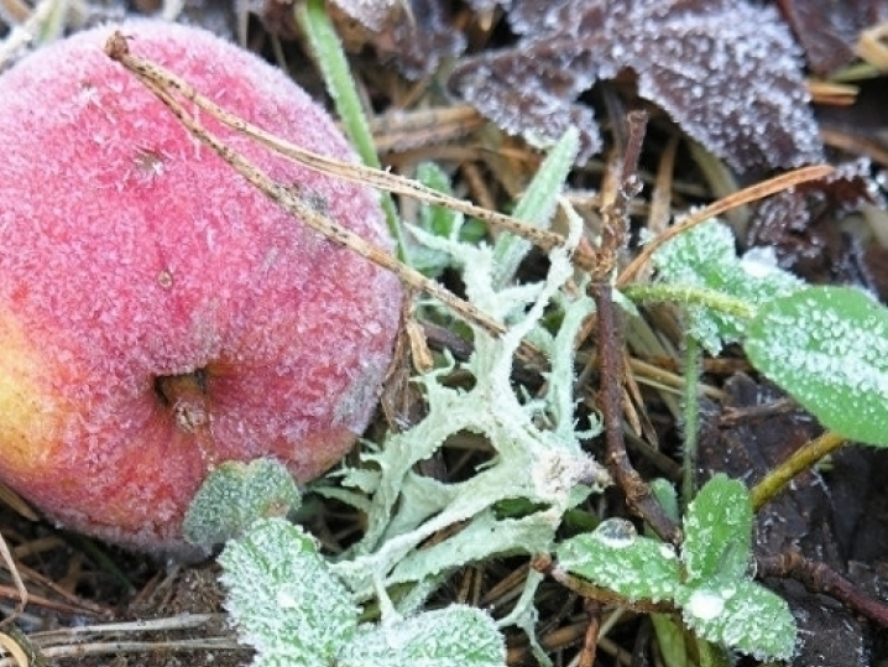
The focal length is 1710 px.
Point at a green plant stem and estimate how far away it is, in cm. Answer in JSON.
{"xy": [690, 416], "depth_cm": 24.5}
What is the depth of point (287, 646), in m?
0.21
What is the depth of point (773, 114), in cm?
27.4
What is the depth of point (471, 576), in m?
0.24
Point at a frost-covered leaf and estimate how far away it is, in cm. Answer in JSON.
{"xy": [432, 657], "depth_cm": 21.3}
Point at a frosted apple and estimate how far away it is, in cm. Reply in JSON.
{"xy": [137, 286], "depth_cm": 22.0}
